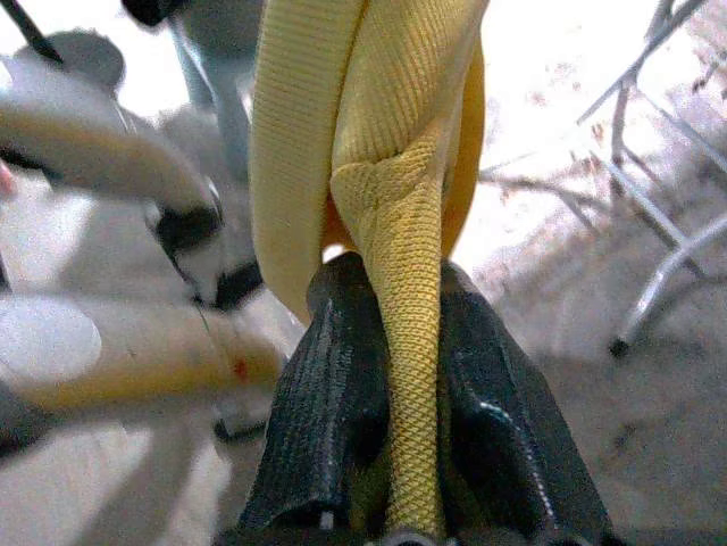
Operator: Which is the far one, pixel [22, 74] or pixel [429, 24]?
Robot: pixel [22, 74]
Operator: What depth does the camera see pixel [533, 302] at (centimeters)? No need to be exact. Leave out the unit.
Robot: 91
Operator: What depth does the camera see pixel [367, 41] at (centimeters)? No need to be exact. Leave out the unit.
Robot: 7
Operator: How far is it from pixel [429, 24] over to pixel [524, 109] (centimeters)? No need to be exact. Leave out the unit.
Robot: 114
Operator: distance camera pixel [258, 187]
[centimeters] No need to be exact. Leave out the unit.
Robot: 9
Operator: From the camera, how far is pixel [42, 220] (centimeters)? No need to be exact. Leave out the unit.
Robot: 98
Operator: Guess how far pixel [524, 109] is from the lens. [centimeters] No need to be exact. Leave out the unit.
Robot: 108
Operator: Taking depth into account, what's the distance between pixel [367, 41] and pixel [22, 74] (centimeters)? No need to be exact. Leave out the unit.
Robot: 40
